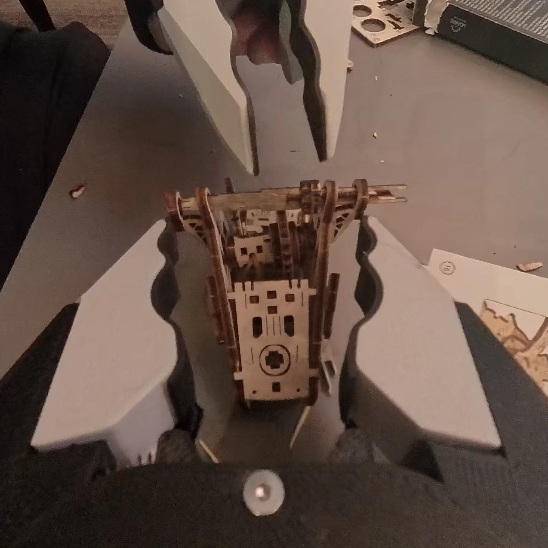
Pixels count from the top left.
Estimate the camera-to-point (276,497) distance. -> 0.055 metres
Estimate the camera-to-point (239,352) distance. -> 0.147 metres
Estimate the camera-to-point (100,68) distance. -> 0.285 metres
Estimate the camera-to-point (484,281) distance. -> 0.163 metres
